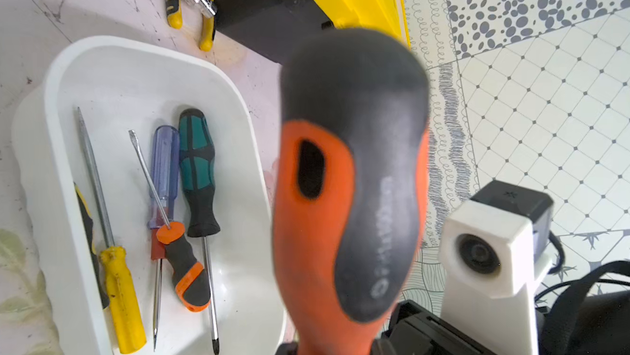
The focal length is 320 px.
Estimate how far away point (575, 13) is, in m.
0.582
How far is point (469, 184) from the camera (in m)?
0.676
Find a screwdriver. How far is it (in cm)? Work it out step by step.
Pixel: (120, 288)
Endpoints: (78, 107), (134, 351)
Size in pixels = sqrt((134 - 78)**2 + (351 - 107)**2) = 250 px
True size ~ 16.3 cm
Distance from the camera = focal length * true size / size in pixels = 320 * 16.3 / 250 = 20.9 cm
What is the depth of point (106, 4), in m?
0.261
